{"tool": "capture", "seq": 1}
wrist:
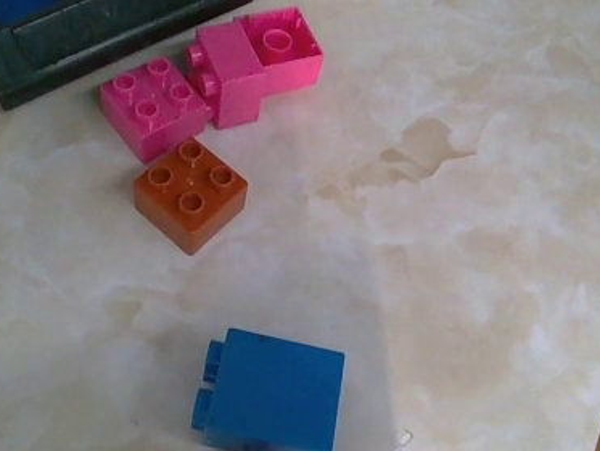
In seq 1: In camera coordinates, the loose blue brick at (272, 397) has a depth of 19.3 cm.
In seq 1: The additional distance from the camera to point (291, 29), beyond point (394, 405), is 5.5 cm.
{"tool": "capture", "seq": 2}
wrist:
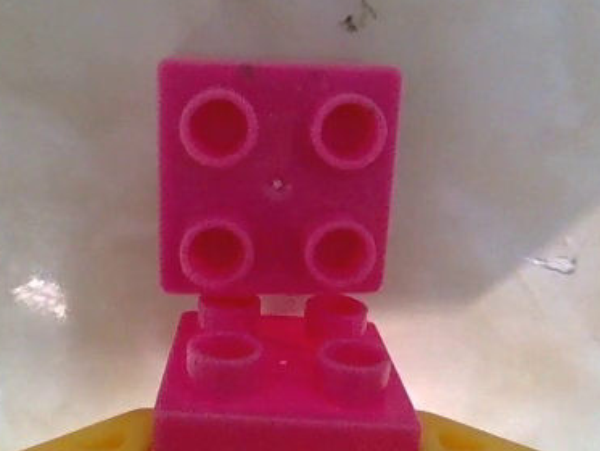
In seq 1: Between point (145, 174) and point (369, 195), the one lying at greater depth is point (369, 195).
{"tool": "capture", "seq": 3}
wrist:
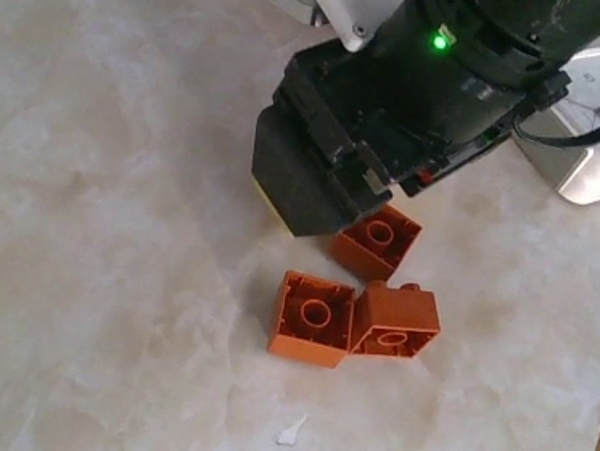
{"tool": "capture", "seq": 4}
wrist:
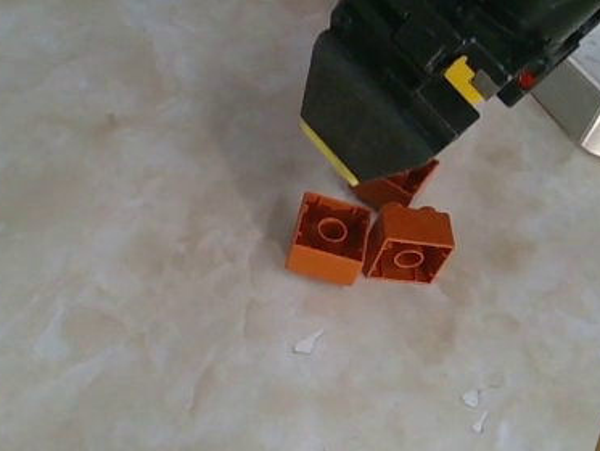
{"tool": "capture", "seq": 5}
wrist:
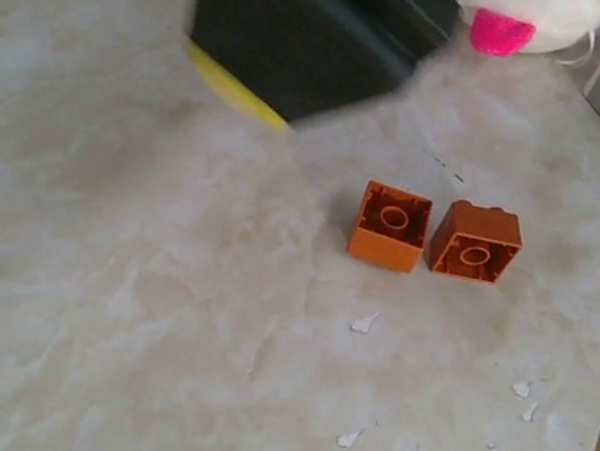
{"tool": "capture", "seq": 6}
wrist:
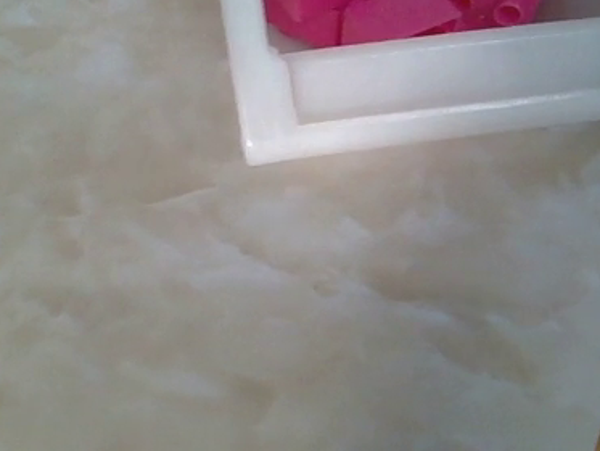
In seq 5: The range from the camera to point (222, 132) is 33.7 cm.
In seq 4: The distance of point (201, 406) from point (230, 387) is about 1.4 cm.
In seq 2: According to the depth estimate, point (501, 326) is 11.8 cm from the camera.
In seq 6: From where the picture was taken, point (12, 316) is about 18.0 cm away.
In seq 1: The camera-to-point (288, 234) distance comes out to 25.7 cm.
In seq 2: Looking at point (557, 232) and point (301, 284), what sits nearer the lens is point (301, 284).
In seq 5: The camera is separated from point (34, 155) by 30.3 cm.
